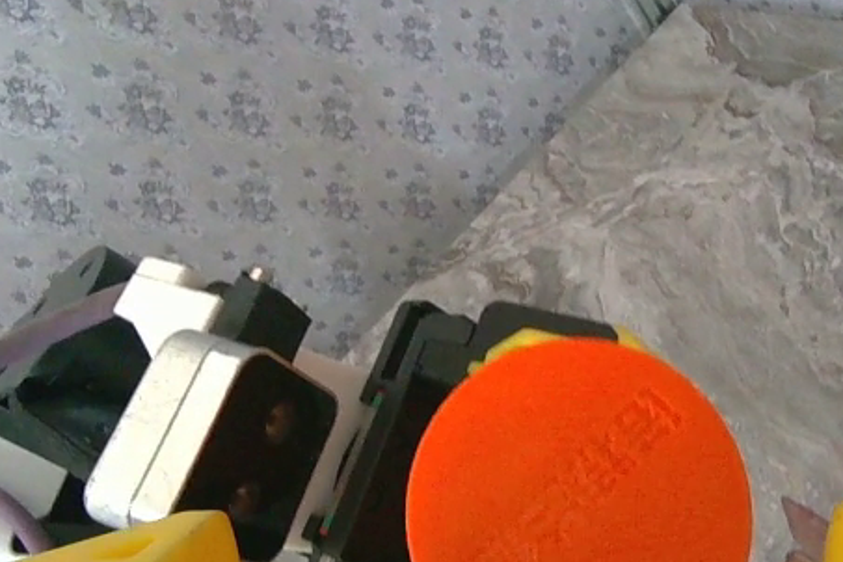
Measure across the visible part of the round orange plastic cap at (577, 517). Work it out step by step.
Physical size ≈ 4.7 cm
Edge pixels: (406, 517), (750, 517)
Apparent size = 750 − 406 = 344 px
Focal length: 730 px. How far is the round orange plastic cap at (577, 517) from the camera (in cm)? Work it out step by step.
Depth = focal length × physical size / apparent size = 730 × 4.7 / 344 = 10.0 cm
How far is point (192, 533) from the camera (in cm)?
8.3
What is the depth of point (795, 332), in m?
0.468
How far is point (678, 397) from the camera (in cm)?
10.4
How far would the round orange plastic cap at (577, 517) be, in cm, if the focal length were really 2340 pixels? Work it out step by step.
Depth = focal length × physical size / apparent size = 2340 × 4.7 / 344 = 32.0 cm
